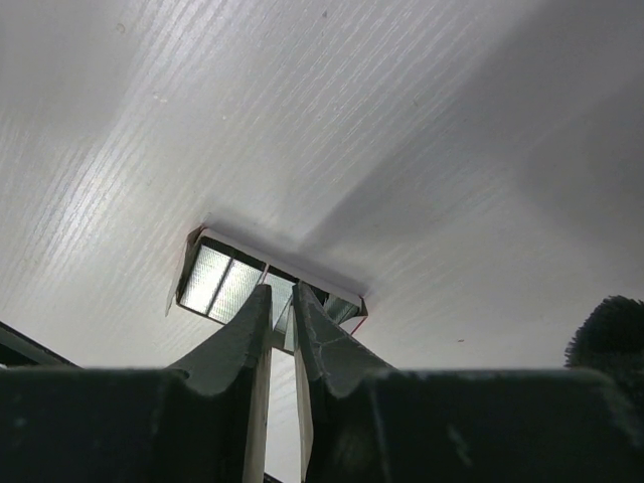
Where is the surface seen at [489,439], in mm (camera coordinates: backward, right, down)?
(-32, 12, 14)

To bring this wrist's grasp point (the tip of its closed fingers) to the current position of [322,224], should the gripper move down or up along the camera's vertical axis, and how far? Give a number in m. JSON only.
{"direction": "up", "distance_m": 0.023}

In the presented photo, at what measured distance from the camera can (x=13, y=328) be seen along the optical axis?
22.2 cm

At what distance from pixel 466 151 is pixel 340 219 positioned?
0.045m

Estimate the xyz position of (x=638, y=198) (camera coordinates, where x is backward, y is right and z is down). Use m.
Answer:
(-0.133, 0.092, -0.012)

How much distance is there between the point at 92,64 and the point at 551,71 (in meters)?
0.131

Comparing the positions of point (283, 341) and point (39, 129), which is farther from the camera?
point (283, 341)

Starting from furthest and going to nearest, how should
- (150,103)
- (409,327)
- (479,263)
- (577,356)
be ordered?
(409,327) > (479,263) > (150,103) > (577,356)

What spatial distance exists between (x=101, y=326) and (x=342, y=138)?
0.158 m

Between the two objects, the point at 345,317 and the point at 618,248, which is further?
the point at 345,317

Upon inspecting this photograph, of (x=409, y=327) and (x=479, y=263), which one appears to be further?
(x=409, y=327)

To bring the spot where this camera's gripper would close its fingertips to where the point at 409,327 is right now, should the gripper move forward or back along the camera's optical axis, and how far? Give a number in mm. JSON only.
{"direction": "forward", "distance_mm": 29}

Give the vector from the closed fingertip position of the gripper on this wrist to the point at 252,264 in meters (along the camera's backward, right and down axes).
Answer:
(-0.012, -0.012, -0.009)

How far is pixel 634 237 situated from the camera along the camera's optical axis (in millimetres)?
141

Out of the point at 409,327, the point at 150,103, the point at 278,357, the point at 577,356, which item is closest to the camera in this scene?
the point at 577,356

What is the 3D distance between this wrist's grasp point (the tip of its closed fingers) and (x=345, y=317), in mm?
34

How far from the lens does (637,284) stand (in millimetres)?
152

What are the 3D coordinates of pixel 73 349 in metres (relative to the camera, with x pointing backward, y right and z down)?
(-0.225, -0.135, 0.059)

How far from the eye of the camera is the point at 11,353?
24.0 cm

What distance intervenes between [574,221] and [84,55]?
0.160 metres

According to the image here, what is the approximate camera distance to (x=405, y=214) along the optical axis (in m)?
0.147

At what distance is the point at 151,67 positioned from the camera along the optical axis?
127mm

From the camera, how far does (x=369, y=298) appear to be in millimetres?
172

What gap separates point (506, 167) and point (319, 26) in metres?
0.067

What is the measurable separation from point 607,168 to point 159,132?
0.135m

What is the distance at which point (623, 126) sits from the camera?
122 millimetres

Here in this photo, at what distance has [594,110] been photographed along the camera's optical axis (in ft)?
0.394
